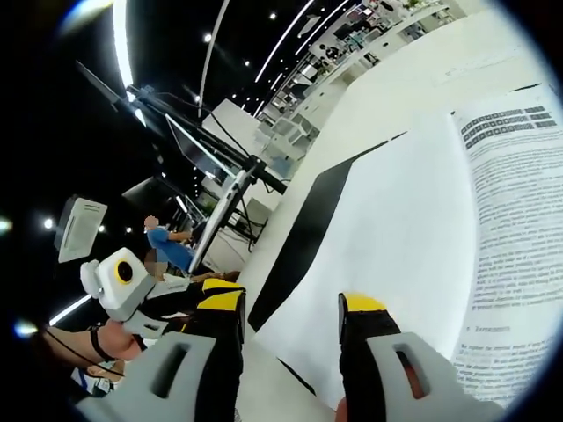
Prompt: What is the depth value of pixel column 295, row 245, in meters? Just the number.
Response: 0.296

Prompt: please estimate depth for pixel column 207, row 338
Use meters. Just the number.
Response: 0.050

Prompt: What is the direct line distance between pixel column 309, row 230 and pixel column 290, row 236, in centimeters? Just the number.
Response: 5.5

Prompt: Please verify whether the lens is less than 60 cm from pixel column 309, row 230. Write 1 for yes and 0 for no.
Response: 1

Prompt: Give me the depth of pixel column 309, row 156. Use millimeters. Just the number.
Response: 539

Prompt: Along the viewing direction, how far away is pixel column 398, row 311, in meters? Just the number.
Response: 0.099

